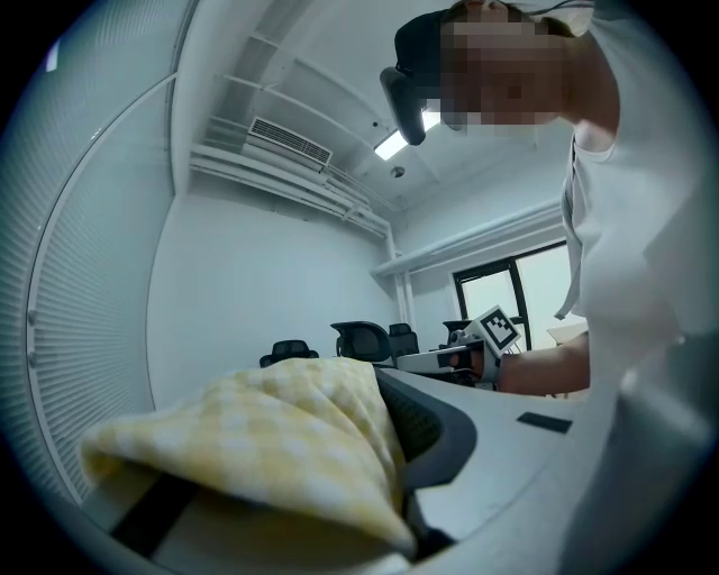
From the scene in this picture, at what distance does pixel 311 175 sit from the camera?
1737 mm

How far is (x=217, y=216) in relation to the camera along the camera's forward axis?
145.6cm

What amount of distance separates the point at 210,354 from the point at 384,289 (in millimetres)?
2629

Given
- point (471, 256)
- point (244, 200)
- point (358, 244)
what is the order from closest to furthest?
point (244, 200)
point (471, 256)
point (358, 244)

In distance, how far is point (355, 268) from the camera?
2.674m

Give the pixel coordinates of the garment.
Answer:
[281,439]

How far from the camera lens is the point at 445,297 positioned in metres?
2.428

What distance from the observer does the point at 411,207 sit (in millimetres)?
2848

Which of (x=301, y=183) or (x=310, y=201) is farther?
(x=310, y=201)

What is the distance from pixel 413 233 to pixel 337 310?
1.797m

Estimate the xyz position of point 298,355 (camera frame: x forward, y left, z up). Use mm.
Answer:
(1397, 553, -613)

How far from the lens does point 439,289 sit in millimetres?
2506

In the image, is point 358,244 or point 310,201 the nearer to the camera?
point 310,201

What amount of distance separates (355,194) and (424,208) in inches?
48.04

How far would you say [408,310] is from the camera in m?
2.675

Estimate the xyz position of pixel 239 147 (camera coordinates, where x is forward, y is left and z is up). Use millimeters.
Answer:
(1382, 1394, 1607)

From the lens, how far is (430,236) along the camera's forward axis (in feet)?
8.263

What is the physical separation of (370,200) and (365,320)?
6.532ft
